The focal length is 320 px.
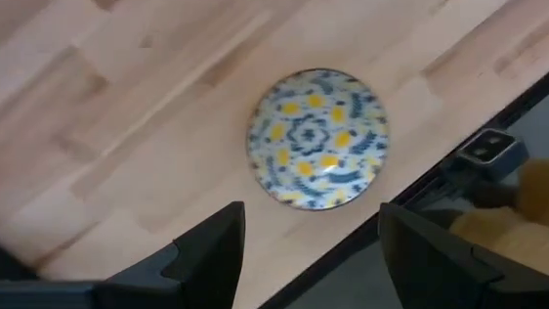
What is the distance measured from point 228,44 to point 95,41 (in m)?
0.11

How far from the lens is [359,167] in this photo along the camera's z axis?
0.939 feet

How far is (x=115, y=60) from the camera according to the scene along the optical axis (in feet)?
0.93

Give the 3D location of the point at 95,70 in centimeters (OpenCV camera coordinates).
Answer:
(-15.6, -7.3, 28.3)

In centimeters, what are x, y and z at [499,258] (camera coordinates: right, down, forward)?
(4.9, 2.3, 6.6)

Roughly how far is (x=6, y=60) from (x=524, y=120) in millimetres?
519

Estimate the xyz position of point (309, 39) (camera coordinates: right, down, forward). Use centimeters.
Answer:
(3.3, -10.8, 30.1)

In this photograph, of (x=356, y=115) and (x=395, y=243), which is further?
(x=356, y=115)

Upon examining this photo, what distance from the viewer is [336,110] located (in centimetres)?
27.8

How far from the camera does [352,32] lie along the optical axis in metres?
0.30

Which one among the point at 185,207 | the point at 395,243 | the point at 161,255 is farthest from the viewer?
the point at 185,207

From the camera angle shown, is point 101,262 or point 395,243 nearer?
point 395,243

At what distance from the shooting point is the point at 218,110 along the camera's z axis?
0.30 m

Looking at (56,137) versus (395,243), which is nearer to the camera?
(395,243)

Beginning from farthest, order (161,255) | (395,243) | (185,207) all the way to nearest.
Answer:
(185,207) > (395,243) > (161,255)

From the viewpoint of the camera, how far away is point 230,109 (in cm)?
30.5

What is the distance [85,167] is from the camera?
29.8 centimetres

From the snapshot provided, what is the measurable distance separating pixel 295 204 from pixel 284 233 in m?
0.07

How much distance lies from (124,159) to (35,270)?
142 mm

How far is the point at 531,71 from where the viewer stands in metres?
0.34

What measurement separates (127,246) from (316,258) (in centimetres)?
19.9

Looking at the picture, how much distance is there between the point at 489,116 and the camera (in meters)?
0.34

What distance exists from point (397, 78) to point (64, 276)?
0.39 meters
